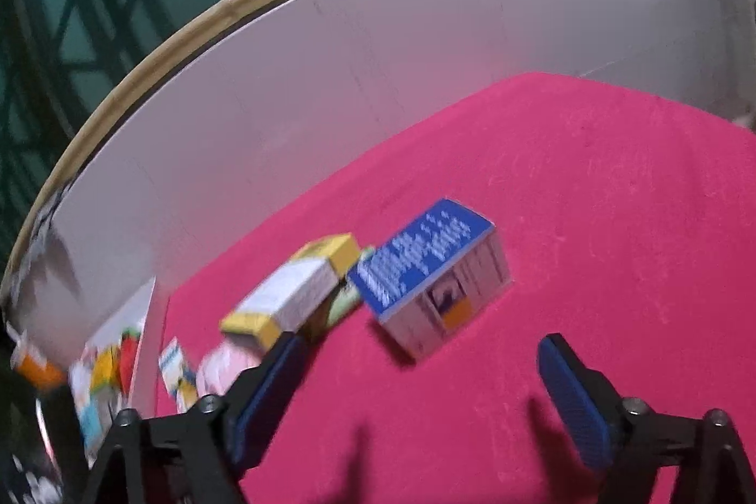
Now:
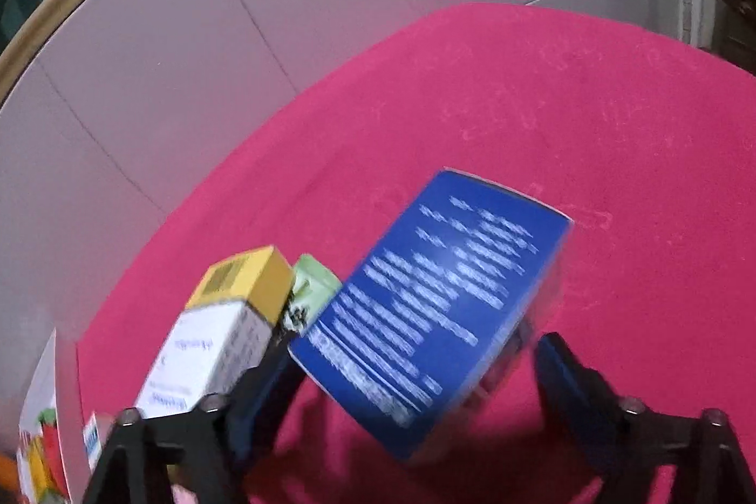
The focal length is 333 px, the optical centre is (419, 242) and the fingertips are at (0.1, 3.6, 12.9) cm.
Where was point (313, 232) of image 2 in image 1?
[380, 232]
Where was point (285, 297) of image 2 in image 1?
[351, 264]
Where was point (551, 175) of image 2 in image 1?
[533, 211]
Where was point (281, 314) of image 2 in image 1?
[346, 275]
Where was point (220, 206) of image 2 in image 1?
[318, 209]
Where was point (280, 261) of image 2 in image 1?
[353, 244]
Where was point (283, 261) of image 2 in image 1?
[355, 245]
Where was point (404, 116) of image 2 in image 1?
[456, 164]
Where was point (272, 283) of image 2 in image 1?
[344, 255]
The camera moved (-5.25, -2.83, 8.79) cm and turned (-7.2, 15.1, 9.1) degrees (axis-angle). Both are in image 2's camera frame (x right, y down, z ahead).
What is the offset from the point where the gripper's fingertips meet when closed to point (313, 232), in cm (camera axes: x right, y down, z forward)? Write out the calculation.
Same point in image 1: (380, 232)
Lens distortion: too large to triangulate
Depth ≈ 18.4 cm
Right of the camera ≈ -6.1 cm
Down from the camera ≈ -0.6 cm
Offset = (right, down, depth) - fingertips = (-6.1, -0.6, 18.4) - (0.1, 3.6, 12.9) = (-6.2, -4.2, 5.5) cm
Between the fingers? no
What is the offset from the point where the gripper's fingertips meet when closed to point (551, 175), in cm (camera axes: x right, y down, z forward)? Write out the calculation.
Same point in image 1: (533, 211)
Lens distortion: small
Corrected for the turn = (533, 211) rotated by (7.2, -15.1, -9.1) degrees = (433, 160)
Disparity in x = 433 - 551 = -118 px
Pixels from centre = 433 - 419 = 14 px
Depth = (focal length · move right - pixels from centre · move ahead) / disparity = (333 · (-5.25) - 14 · 8.79) / (-118) = (-1748.25 - 123.06) / (-118) = -1871.31 / (-118) = 15.9 cm
Right of the camera ≈ 6.7 cm
Down from the camera ≈ -3.4 cm
Offset = (right, down, depth) - fingertips = (6.7, -3.4, 15.9) - (0.1, 3.6, 12.9) = (6.6, -7.0, 3.0) cm
Between the fingers? no
